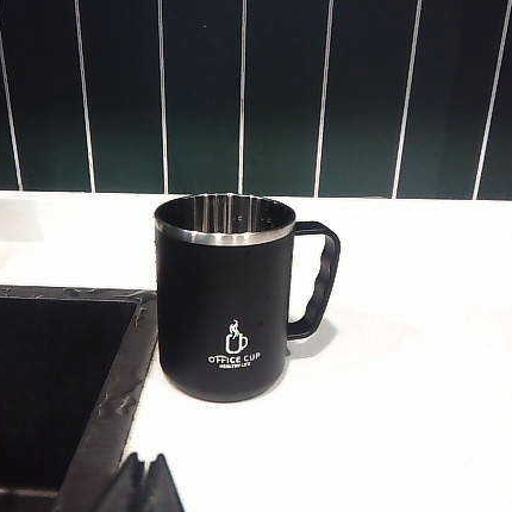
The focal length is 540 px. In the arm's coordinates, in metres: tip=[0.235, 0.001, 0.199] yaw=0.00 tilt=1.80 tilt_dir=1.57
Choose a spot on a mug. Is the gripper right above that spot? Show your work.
Mug: pixel (226, 300)
Spot straight below the gripper: below the image
Error right in the image ≈ 0.018 m
Error up in the image ≈ 0.199 m
Image right, in the arm's axes = (cos(yaw), sin(yaw)) = (cos(0.00), sin(0.00)) = (1.000, 0.000)
Image up, in the arm's axes = (-sin(yaw), cos(yaw)) = (0.000, 1.000)
Move = error right × image right + error up × image up = 0.018 × (1.000, 0.000) + 0.199 × (0.000, 1.000) = (0.018, 0.199) m
Goal = tip + move = (0.235, 0.001) + (0.018, 0.199) = (0.253, 0.200) m
Distance to move = √(0.018² + 0.199²) = 0.200 m
Lined up (within 0.02 m)? 0.200 ≥ 0.02, so no
